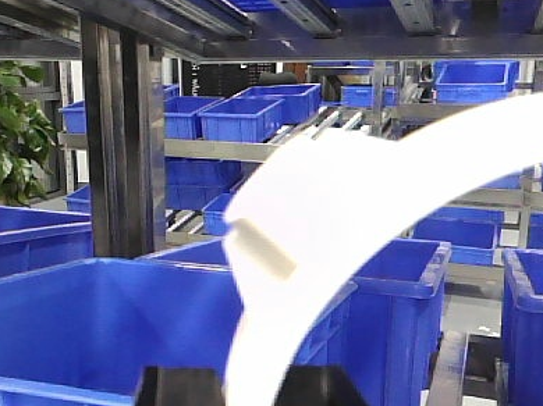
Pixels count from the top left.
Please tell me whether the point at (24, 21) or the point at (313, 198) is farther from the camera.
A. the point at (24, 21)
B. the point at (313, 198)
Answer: A
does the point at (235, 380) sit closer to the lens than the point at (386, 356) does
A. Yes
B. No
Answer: A
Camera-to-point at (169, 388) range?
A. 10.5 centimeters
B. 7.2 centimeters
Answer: A
